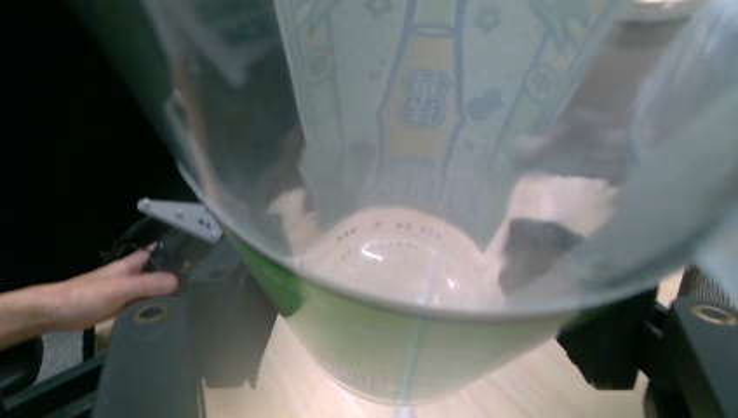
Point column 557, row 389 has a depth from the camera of 30.7 centimeters.
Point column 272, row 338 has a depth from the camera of 39.3 centimeters.
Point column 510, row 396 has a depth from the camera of 30.8 centimeters.
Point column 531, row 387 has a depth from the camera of 31.1 centimeters.
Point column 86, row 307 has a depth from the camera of 34.6 centimeters.
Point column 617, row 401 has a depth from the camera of 29.4 centimeters.
